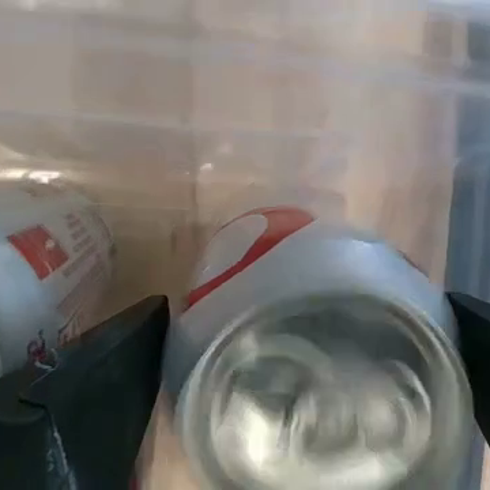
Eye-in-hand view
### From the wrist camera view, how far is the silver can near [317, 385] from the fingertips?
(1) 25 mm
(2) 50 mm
1

